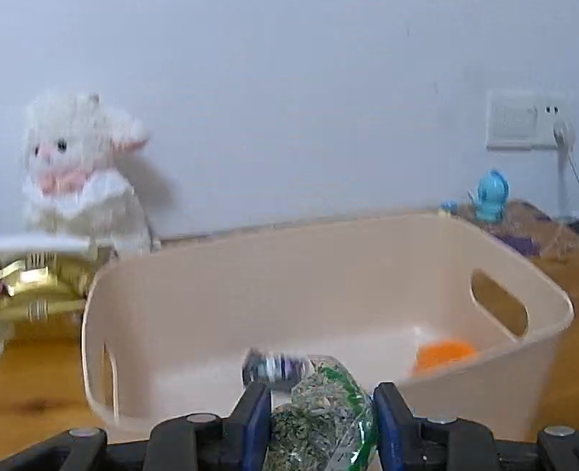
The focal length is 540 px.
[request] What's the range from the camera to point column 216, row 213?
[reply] 738 millimeters.
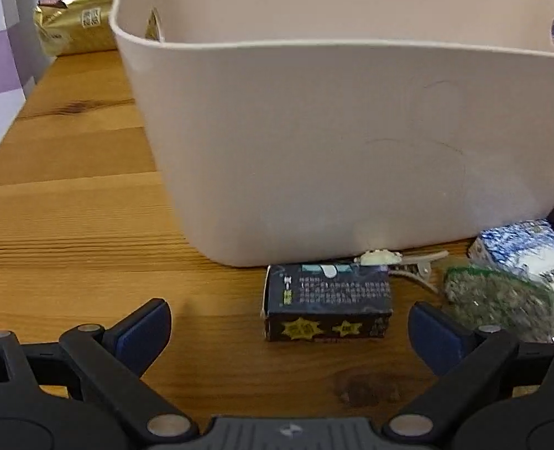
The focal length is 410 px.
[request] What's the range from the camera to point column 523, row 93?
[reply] 113 millimeters.
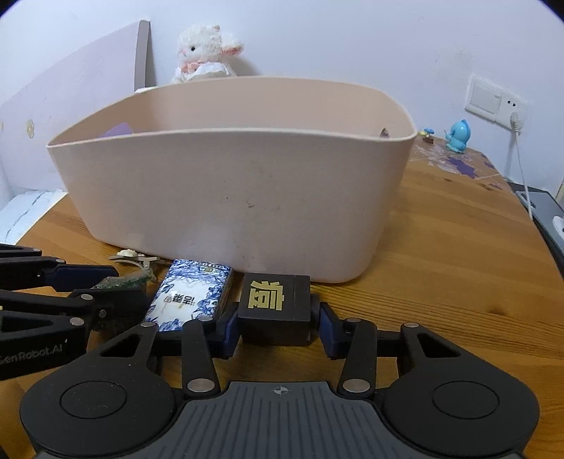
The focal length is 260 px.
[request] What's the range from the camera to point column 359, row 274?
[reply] 203 millimeters.
